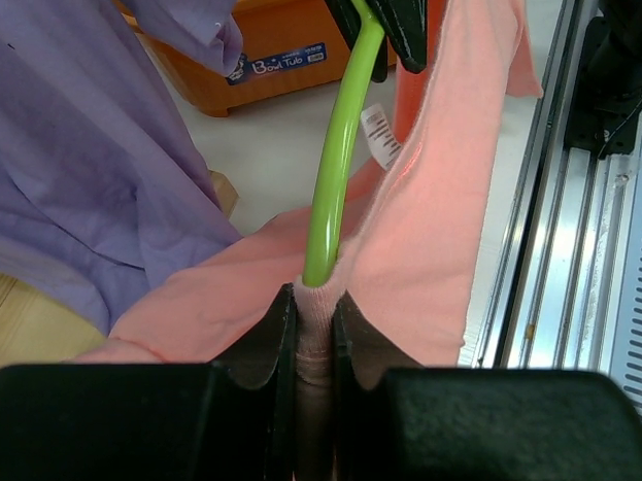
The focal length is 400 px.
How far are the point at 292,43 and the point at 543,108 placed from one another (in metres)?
0.314

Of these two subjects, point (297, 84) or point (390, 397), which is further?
point (297, 84)

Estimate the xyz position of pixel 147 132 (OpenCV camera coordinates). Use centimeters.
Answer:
(-12.6, -7.9, 29.3)

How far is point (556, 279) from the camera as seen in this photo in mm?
409

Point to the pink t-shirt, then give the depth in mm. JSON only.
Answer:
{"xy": [426, 230], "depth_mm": 169}

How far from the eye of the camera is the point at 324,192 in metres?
0.123

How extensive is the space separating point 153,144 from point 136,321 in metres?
0.177

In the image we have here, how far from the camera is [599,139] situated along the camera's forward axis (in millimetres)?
449

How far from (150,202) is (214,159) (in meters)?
0.136

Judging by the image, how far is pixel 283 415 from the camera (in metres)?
0.073

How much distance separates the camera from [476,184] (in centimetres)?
19.8

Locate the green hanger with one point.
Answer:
(338, 160)

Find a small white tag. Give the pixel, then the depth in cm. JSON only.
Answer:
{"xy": [379, 136], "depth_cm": 19.5}

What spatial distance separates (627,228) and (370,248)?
16.19 inches

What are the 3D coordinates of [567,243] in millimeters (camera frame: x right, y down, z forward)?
(262, 3, 422)

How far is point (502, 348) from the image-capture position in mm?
393

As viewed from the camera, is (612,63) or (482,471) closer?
(482,471)

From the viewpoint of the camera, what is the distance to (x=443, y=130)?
18.0 centimetres

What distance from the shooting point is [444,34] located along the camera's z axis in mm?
182

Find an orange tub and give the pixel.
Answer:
(199, 71)

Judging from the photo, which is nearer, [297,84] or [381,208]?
[381,208]
